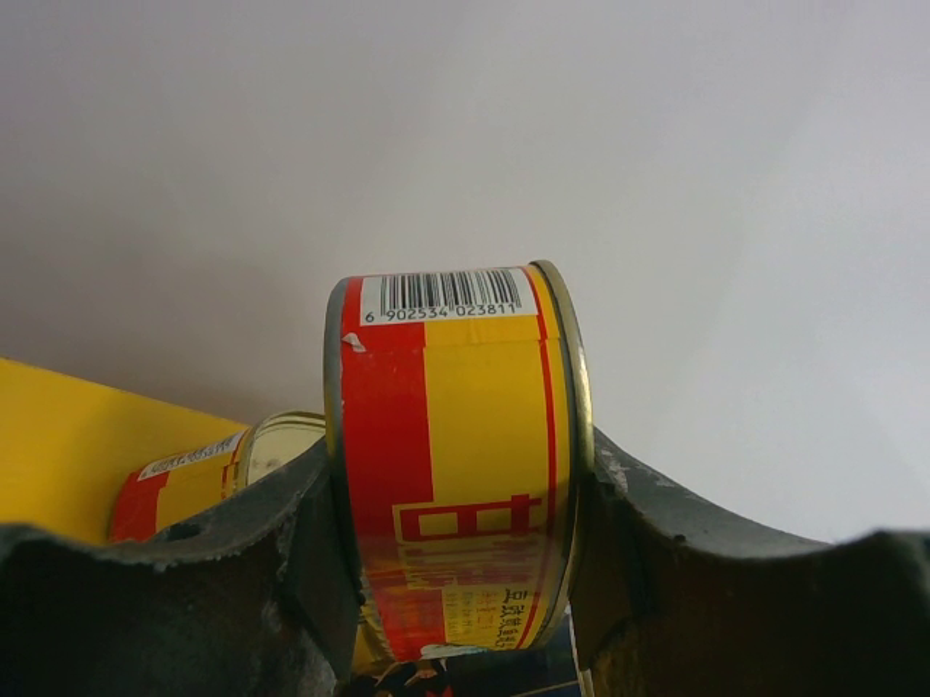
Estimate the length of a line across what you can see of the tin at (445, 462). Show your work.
Real size ≈ 4.6 cm
Edge pixels: (336, 472), (592, 450)
Size in pixels = √((592 - 336)² + (472 - 450)²) = 257 px
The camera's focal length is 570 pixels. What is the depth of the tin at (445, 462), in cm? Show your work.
Distance from the camera = focal length · real size / size in pixels = 570 · 4.6 / 257 = 10.2 cm
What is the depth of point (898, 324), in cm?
37.3
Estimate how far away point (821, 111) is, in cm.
31.3
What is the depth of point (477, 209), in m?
0.326
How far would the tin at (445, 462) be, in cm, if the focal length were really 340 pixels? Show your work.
Distance from the camera = focal length · real size / size in pixels = 340 · 4.6 / 257 = 6.1 cm
